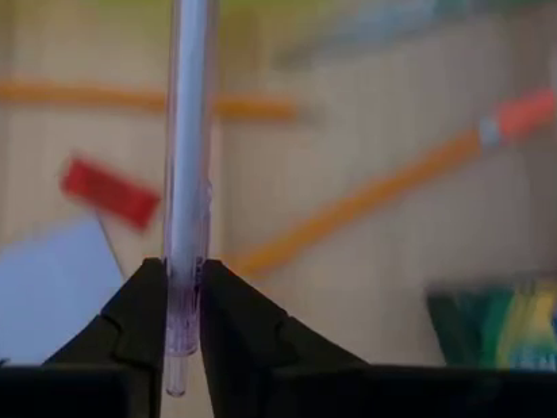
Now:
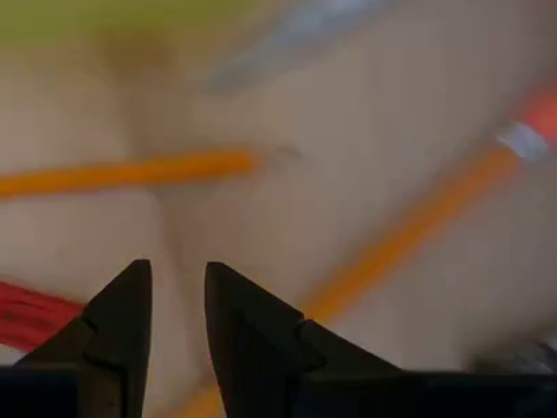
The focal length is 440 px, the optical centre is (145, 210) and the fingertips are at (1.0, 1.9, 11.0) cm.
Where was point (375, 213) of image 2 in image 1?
[375, 166]
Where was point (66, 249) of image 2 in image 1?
[151, 151]
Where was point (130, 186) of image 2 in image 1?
[208, 114]
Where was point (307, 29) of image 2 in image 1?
[365, 30]
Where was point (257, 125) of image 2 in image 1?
[306, 89]
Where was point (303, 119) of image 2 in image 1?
[338, 91]
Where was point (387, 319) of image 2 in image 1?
[371, 248]
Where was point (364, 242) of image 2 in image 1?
[364, 186]
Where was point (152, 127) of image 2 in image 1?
[234, 78]
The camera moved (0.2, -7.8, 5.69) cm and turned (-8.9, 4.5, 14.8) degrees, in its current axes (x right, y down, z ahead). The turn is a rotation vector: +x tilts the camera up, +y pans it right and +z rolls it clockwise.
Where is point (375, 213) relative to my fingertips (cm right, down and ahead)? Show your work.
Match in image 1: (375, 166)
Lens distortion: small
Corrected for the turn = (375, 166) rotated by (8.9, -4.5, -14.8) degrees = (313, 45)
Disparity in y = 45 − 213 = -168 px
Pixels from centre = 45 − 210 = -165 px
Depth = (focal length × move down − pixels from centre × move ahead) / disparity = (440 × (-7.8) − (-165) × 5.69) / (-168) = (-3432 − (-938.85)) / (-168) = -2493.15 / (-168) = 14.8 cm
Right of the camera = (x − centre x) × depth / focal length = (375 − 145) × 14.8 / 440 = 7.7 cm
Down from the camera = (y − centre y) × depth / focal length = (213 − 210) × 14.8 / 440 = 0.1 cm
From the fingertips = (right, down, depth) − fingertips = (7.7, 0.1, 14.8) − (1.0, 1.9, 11.0) = (6.7, -1.8, 3.8) cm
Would closing now pinch that exact spot? no
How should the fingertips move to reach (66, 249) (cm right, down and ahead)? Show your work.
Match in image 1: (151, 151)
Lens distortion: small
Corrected for the turn = (151, 151) rotated by (8.9, -4.5, -14.8) degrees = (91, 85)
Disparity in y = 85 − 249 = -164 px
Pixels from centre = 85 − 210 = -125 px
Depth = (focal length × move down − pixels from centre × move ahead) / disparity = (440 × (-7.8) − (-125) × 5.69) / (-164) = (-3432 − (-711.25)) / (-164) = -2720.75 / (-164) = 16.6 cm
Right of the camera = (x − centre x) × depth / focal length = (66 − 145) × 16.6 / 440 = -3.0 cm
Down from the camera = (y − centre y) × depth / focal length = (249 − 210) × 16.6 / 440 = 1.5 cm
From the fingertips = (right, down, depth) − fingertips = (-3.0, 1.5, 16.6) − (1.0, 1.9, 11.0) = (-4.0, -0.4, 5.6) cm
Would closing now pinch that exact spot? no
